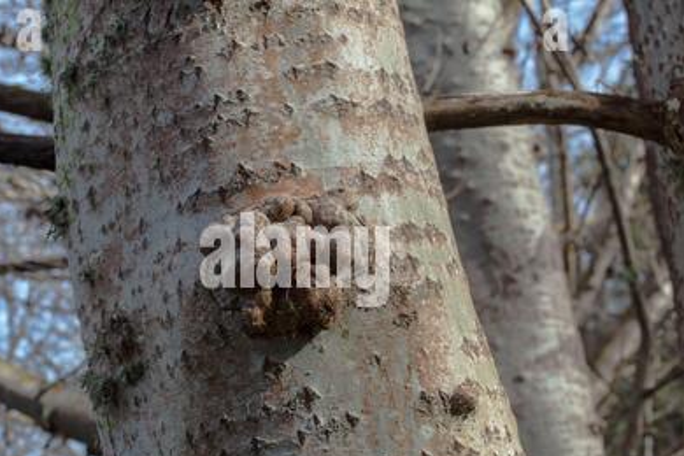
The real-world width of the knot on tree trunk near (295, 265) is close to 0.09 meters.
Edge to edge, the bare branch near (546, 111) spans 0.03 meters.
